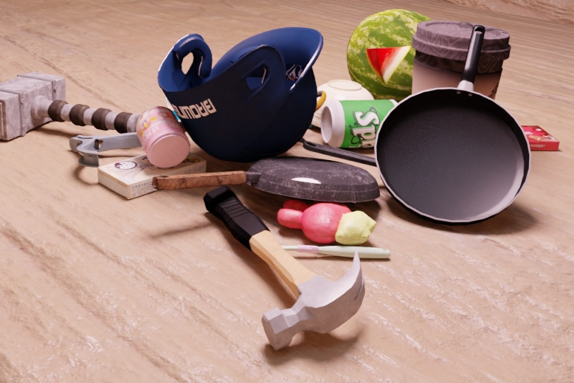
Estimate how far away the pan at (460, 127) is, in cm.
104.3
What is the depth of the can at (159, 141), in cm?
103.1
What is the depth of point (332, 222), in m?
0.88
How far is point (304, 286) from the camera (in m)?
0.80
